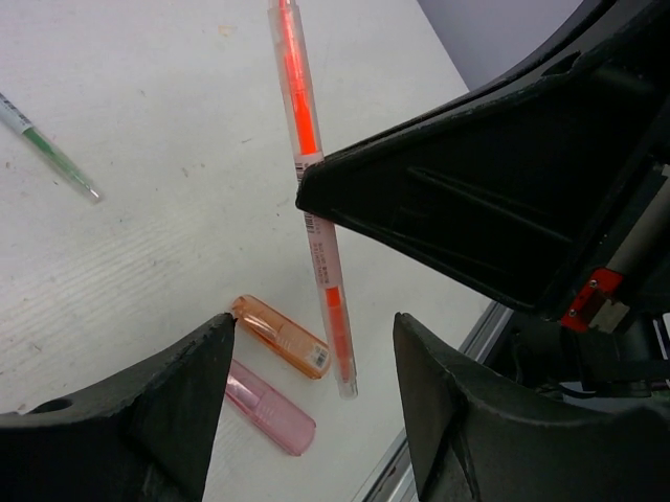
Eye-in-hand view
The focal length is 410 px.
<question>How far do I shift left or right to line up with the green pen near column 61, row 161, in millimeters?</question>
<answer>161 mm left</answer>
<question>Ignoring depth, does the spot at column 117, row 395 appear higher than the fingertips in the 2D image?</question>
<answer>No</answer>
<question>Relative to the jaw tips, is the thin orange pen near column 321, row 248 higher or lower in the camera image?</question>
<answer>Higher</answer>
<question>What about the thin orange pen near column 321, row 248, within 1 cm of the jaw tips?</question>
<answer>No</answer>
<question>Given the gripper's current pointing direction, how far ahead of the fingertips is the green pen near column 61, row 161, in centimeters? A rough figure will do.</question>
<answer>Around 13 cm</answer>
